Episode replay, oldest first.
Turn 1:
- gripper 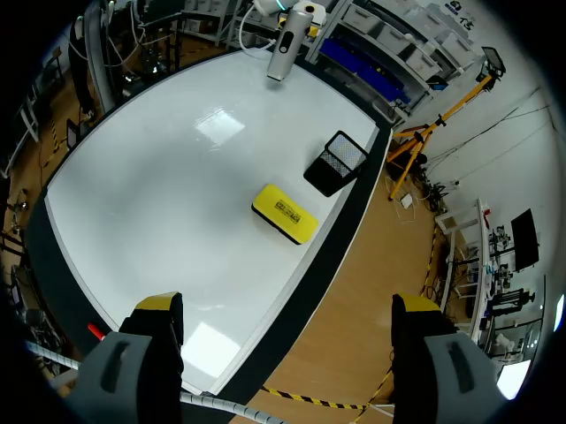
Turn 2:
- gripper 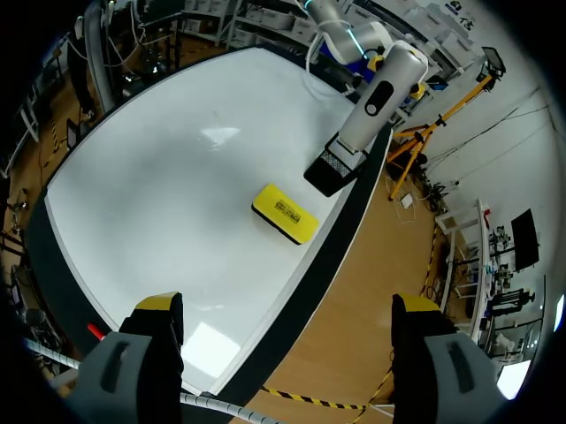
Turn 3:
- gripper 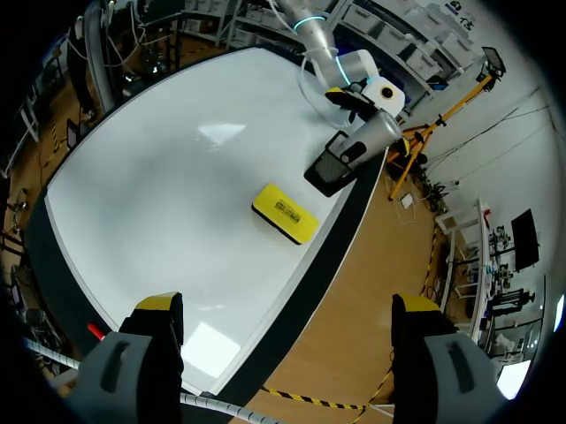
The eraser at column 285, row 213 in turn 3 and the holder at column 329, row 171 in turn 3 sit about 11.3 centimeters from each other.
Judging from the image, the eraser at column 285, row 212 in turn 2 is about 11.4 centimeters long.
